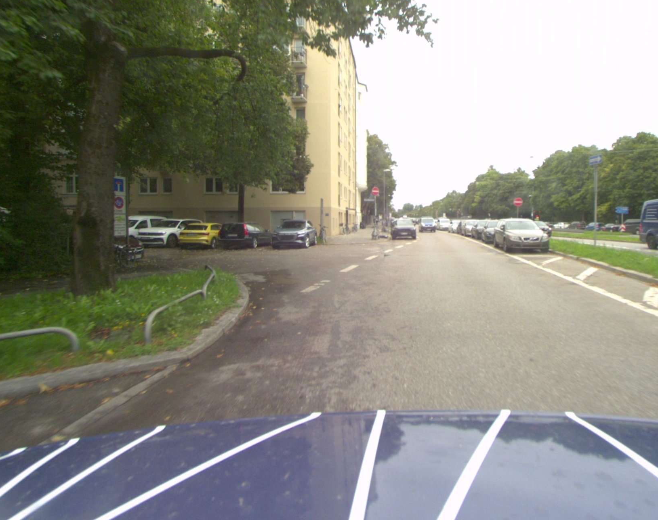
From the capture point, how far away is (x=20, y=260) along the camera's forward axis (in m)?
10.8

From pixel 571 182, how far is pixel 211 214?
71.2 m

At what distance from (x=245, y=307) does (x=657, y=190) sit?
215 ft

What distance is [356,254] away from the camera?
16826 mm

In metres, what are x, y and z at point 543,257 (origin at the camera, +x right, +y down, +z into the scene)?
(8.12, -0.06, 12.81)

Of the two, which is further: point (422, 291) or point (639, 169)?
point (639, 169)

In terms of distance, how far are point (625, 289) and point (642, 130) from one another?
79.2 metres

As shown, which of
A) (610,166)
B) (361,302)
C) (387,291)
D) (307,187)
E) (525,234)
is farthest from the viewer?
(610,166)

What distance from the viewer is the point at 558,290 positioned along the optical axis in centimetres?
718

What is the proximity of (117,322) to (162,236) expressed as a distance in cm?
1658

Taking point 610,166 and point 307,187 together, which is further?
point 610,166

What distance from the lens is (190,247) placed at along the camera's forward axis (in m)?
21.3

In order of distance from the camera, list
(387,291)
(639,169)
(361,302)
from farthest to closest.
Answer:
1. (639,169)
2. (387,291)
3. (361,302)

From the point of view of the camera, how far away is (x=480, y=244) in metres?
19.9

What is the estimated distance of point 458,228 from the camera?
125 feet

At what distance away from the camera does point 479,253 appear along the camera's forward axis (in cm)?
1523

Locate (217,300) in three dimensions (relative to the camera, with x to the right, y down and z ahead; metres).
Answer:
(-1.93, 0.70, 7.13)

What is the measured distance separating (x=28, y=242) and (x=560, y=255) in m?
16.9

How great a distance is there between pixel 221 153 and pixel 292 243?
8.22 m

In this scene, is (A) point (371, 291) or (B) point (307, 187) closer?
(A) point (371, 291)

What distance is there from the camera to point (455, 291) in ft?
25.6

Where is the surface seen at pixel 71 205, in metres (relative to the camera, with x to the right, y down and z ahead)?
(-3.95, -0.89, 6.38)

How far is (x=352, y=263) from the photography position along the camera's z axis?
528 inches
